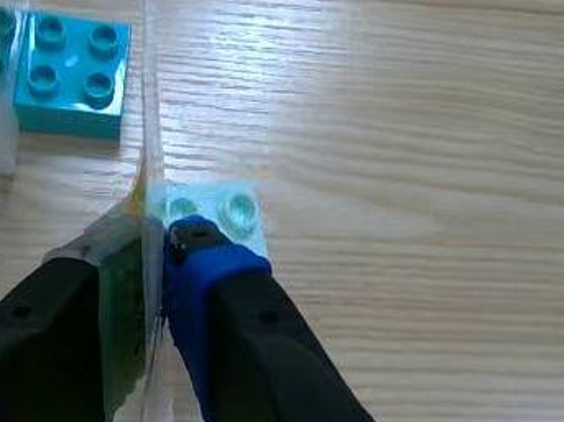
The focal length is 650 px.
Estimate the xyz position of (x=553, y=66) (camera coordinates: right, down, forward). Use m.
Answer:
(0.102, -0.054, 0.252)

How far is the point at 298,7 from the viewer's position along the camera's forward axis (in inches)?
9.28

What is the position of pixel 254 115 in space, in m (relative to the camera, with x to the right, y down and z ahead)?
(-0.010, -0.033, 0.221)

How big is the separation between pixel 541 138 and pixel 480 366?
87 mm

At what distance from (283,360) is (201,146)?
0.474 feet

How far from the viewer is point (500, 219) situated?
0.762ft

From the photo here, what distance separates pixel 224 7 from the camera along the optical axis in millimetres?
230

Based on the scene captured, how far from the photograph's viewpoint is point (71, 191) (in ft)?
0.67

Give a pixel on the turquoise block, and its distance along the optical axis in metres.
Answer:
(71, 77), 0.192 metres

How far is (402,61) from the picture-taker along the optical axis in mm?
239

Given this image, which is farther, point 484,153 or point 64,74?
point 484,153

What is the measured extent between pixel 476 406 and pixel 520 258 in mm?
53

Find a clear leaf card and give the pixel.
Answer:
(152, 165)

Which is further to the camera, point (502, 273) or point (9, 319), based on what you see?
point (502, 273)

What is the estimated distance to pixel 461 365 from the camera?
218mm

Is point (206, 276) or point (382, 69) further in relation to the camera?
point (382, 69)

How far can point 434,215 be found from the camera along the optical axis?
0.749 feet

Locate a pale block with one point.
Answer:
(219, 207)

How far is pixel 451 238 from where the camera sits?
0.746ft
